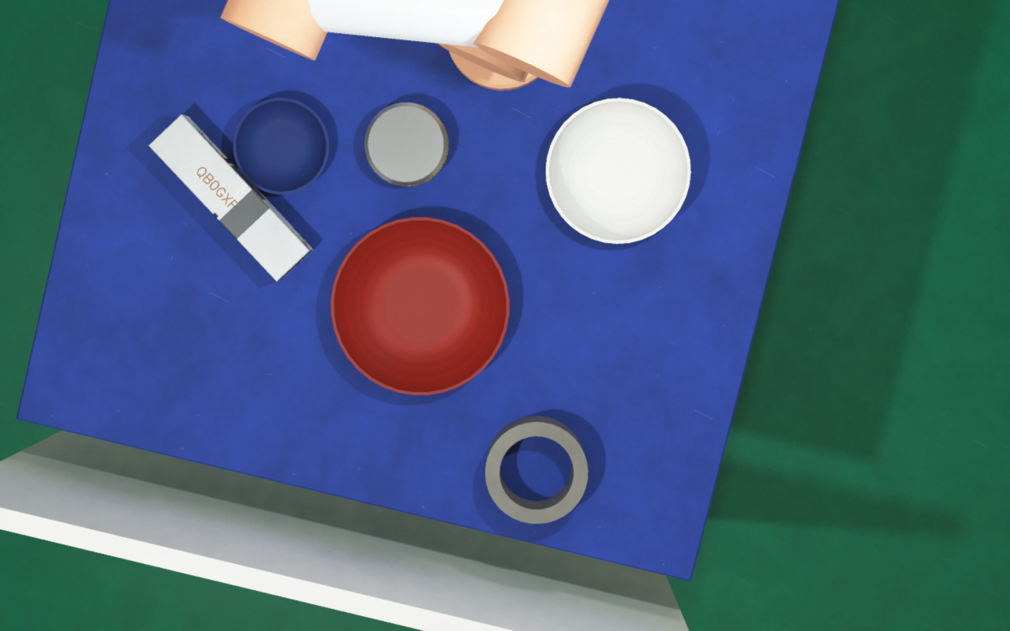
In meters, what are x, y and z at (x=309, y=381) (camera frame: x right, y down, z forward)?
(-0.205, 0.069, 1.624)

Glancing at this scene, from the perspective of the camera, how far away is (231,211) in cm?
157.1

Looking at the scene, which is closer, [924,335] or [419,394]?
[419,394]

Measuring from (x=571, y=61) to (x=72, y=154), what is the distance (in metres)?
1.282

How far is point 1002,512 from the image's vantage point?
2.365 meters

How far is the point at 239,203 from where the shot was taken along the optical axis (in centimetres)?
157.1

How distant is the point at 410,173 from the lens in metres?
1.573

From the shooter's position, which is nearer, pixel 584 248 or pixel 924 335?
pixel 584 248

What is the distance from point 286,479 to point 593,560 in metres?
0.431

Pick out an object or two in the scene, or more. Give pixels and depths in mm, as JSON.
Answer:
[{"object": "bowl", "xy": [618, 170], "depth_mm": 1603}]

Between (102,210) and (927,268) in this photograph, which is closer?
(102,210)

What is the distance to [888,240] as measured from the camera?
233.6cm

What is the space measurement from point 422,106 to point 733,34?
1.083 feet

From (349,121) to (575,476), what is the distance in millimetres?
434

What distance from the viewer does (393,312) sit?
161.5cm

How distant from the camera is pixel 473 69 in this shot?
156.6cm

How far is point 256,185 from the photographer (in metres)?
1.584

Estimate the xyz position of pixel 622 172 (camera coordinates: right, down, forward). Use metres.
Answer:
(0.122, -0.149, 1.604)
